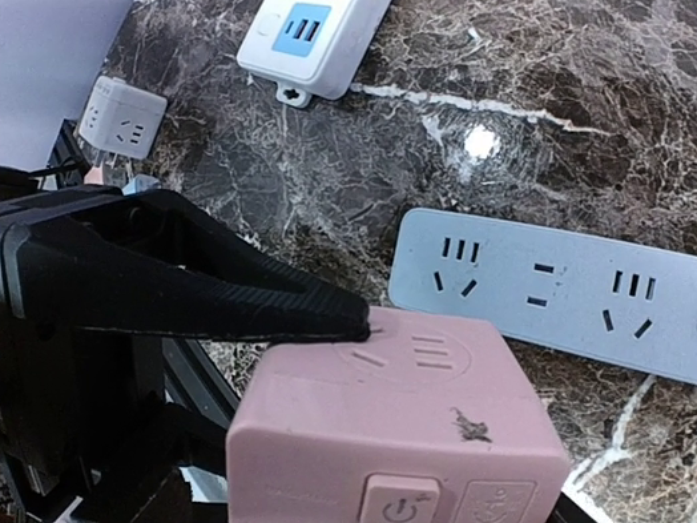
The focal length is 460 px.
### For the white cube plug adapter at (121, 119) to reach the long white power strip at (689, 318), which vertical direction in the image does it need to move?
down

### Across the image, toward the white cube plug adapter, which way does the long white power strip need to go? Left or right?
left

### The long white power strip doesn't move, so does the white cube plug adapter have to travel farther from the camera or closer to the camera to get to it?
closer

